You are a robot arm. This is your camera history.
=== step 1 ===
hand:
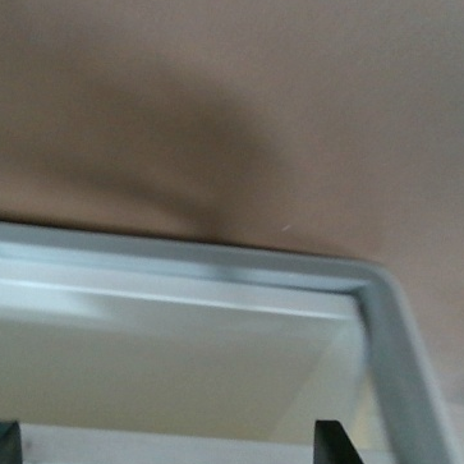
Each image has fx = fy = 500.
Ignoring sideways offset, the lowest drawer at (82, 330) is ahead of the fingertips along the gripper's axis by 50 mm.
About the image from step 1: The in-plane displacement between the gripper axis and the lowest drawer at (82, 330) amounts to 40 mm to the left and 28 mm up.
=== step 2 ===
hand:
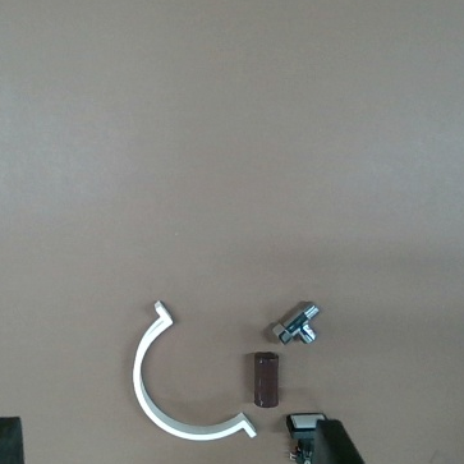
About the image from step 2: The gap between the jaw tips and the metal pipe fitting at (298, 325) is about 442 mm.
